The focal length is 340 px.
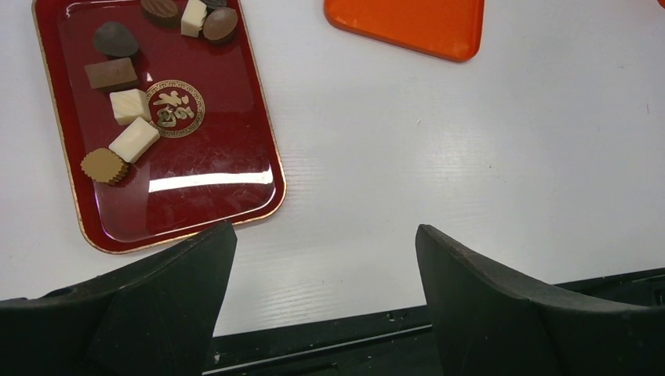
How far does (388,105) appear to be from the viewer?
0.37 m

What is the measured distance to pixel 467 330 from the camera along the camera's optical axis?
8.9cm

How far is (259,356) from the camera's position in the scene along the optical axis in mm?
317

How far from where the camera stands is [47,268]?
0.28m

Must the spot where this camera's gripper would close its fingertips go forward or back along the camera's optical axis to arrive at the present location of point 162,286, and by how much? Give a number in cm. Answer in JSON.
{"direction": "back", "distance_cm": 6.2}

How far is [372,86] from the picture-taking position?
364 millimetres

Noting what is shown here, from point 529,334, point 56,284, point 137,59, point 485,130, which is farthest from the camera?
point 485,130

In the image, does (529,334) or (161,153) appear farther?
(161,153)

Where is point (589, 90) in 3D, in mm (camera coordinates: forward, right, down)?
(436, 327, -132)

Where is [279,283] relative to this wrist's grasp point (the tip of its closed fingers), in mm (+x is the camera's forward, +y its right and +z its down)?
(169, -49, 69)

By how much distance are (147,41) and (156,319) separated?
313 millimetres

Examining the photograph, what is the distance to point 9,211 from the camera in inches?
10.80

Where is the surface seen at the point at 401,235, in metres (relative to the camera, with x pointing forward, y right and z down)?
(0.352, 0.066, 0.045)

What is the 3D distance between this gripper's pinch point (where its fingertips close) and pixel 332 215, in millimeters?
188

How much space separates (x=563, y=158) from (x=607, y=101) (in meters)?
0.11

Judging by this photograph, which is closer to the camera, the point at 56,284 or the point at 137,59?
the point at 56,284

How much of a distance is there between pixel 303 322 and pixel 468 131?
272 mm

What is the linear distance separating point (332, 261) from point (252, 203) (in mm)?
95

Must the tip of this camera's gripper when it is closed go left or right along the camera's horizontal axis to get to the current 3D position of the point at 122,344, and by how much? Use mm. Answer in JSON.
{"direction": "left", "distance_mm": 41}

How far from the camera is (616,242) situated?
1.375 feet

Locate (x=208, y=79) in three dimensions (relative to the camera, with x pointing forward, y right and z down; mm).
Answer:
(321, -122, -107)

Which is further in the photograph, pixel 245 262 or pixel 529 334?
pixel 245 262

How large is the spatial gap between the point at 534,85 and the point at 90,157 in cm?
47.7

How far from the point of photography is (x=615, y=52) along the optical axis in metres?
0.45

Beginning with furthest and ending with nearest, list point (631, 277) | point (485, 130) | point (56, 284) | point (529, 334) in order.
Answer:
point (631, 277) > point (485, 130) > point (56, 284) > point (529, 334)

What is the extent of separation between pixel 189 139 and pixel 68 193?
10.8 cm

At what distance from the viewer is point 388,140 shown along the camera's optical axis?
36.1 centimetres
